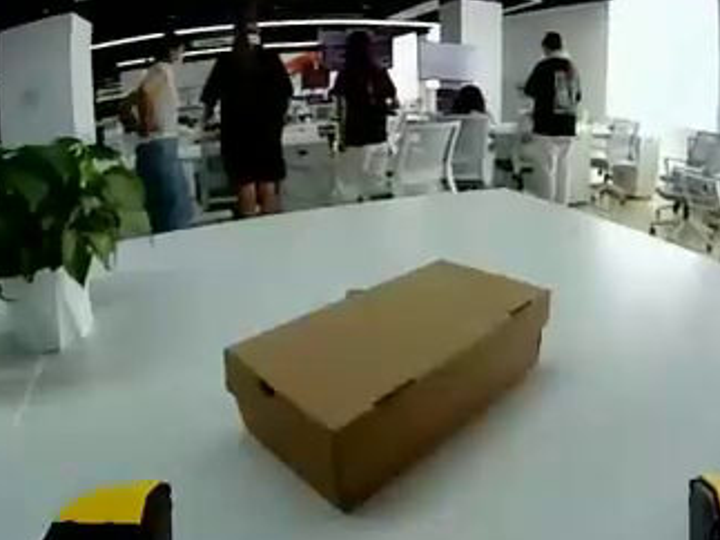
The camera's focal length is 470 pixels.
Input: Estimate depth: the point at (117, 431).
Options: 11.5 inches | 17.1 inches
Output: 17.1 inches
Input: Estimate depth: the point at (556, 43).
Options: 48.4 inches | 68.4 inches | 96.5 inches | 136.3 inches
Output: 136.3 inches
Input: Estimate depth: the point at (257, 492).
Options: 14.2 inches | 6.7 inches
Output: 14.2 inches
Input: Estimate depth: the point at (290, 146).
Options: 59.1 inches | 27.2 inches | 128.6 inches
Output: 128.6 inches
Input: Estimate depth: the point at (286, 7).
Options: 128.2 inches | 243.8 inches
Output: 243.8 inches
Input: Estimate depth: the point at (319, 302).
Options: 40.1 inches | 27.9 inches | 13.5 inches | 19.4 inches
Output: 27.9 inches
